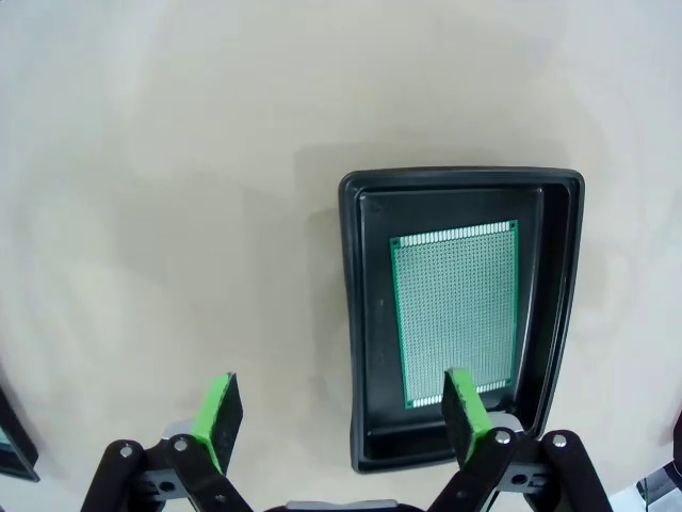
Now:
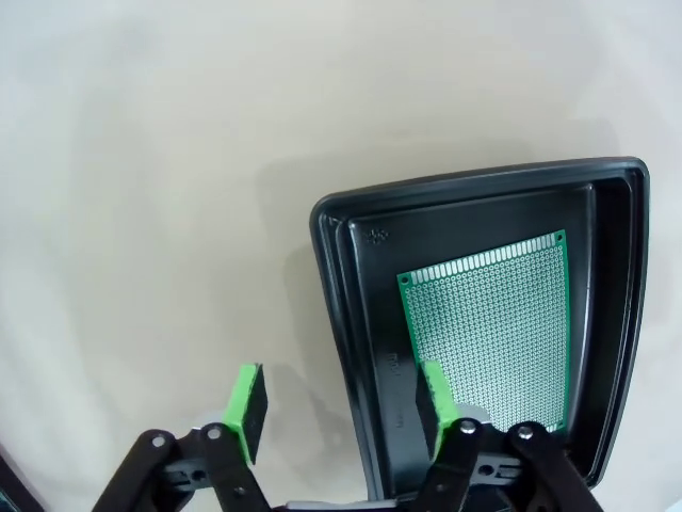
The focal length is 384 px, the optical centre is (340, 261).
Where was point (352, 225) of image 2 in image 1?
[362, 197]
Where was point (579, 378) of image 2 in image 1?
[524, 341]
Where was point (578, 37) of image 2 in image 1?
[546, 77]
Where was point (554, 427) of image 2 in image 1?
[503, 383]
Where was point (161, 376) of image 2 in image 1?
[186, 308]
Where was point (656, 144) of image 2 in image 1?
[601, 164]
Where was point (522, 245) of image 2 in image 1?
[484, 227]
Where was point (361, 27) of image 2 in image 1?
[386, 52]
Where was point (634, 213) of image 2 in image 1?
[572, 212]
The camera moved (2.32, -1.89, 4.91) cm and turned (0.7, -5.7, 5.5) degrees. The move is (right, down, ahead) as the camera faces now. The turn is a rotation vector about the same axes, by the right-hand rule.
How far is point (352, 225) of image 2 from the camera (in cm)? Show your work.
Match in image 1: (362, 197)
Lens distortion: small
Corrected for the turn = (362, 197) rotated by (-0.7, 5.7, -5.5) degrees = (394, 198)
Disparity in x = 394 - 352 = 42 px
Pixels from centre = 394 - 340 = 54 px
Depth = (focal length * move right - pixels from centre * move ahead) / disparity = (384 * 2.32 - 54 * 4.91) / 42 = (890.88 - 265.14) / 42 = 625.74 / 42 = 14.9 cm
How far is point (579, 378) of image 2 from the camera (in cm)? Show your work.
Match in image 1: (524, 341)
Lens distortion: too large to triangulate
Estimated depth ≈ 17.4 cm
